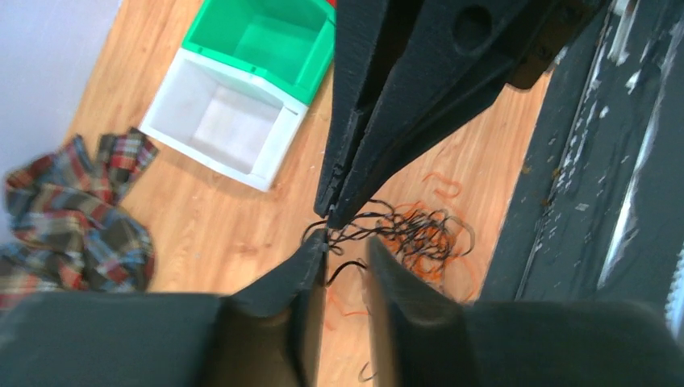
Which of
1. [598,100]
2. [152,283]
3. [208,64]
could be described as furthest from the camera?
[152,283]

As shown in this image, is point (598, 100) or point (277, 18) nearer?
point (598, 100)

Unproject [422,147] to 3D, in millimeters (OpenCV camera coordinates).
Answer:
(27, -18, 128)

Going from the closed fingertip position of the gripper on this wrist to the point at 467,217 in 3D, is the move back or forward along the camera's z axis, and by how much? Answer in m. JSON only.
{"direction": "forward", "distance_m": 0.240}

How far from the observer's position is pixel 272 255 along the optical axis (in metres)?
0.45

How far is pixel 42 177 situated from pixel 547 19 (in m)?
0.74

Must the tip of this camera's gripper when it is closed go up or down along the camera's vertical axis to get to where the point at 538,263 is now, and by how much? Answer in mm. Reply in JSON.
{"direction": "down", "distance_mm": 51}

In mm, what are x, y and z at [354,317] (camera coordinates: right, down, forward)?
(7, 140, 406)

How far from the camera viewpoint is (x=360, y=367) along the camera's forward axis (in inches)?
15.53

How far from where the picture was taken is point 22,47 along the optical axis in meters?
0.51

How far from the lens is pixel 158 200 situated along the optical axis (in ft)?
1.69

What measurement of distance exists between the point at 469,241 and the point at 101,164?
551 millimetres

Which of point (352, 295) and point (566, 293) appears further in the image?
point (352, 295)

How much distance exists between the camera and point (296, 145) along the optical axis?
465mm

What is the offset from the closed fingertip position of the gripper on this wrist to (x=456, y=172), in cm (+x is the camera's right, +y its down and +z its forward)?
(12.6, -4.7, 25.1)

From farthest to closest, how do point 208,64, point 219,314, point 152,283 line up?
point 152,283 > point 208,64 > point 219,314

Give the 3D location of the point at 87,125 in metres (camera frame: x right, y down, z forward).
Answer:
(-0.443, -0.122, 0.585)

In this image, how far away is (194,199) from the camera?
0.50m

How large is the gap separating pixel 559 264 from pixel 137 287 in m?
0.53

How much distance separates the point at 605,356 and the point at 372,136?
76 millimetres

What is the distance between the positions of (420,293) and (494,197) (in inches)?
13.14

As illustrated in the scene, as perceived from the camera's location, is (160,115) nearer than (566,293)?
No

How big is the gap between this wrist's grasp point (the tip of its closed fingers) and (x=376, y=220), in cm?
27.0

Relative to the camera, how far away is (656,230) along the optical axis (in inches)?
13.11

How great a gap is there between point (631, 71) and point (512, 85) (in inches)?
13.84

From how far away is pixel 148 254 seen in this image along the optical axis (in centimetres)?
49.4

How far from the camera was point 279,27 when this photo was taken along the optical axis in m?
0.50
